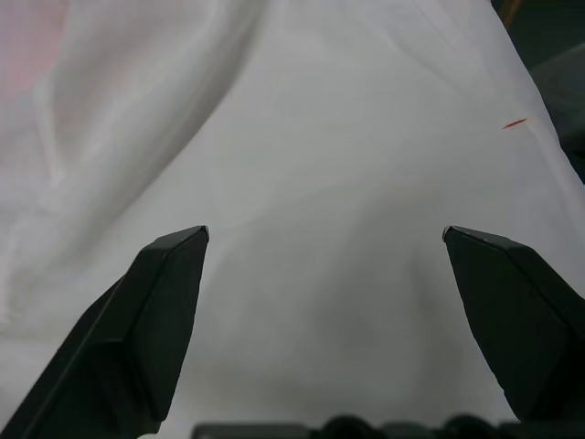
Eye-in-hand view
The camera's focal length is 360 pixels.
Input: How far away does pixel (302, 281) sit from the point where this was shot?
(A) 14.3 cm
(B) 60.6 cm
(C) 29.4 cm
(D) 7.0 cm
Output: A
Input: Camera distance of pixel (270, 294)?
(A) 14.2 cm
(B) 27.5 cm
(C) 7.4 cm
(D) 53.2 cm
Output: A
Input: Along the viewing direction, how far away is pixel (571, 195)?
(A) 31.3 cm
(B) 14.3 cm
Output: B
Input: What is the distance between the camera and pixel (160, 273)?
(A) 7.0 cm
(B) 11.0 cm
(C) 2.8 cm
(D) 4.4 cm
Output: A
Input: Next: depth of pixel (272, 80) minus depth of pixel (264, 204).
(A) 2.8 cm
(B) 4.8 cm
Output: A
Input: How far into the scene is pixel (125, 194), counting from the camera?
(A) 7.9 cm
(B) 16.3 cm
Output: B
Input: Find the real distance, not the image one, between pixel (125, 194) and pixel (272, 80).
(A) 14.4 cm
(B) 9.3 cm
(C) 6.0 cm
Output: B
